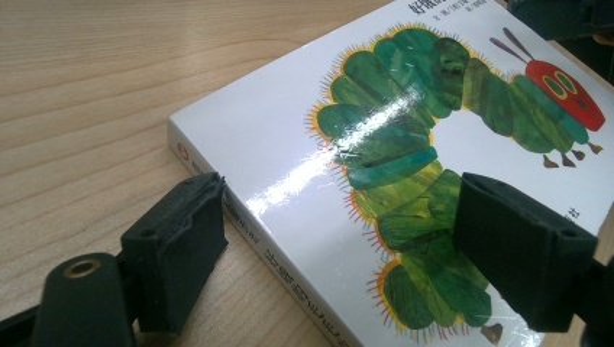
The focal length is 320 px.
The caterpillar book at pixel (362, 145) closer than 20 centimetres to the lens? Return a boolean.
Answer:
True
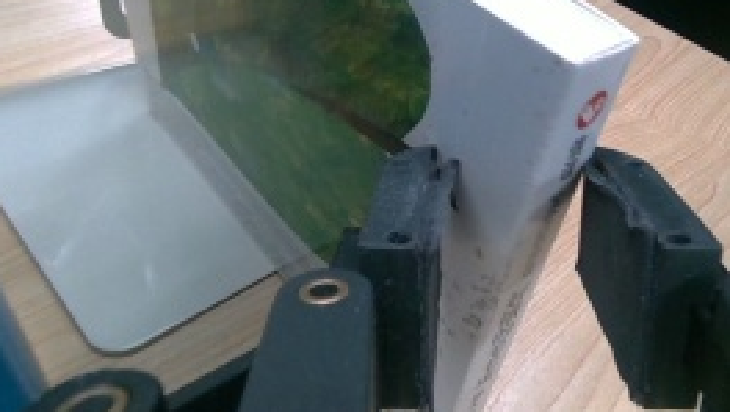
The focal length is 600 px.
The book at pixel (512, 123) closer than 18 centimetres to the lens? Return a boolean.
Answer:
True
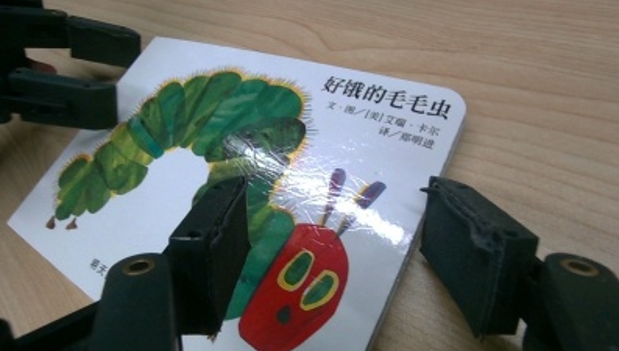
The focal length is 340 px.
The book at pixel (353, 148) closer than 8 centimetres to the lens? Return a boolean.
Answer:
False
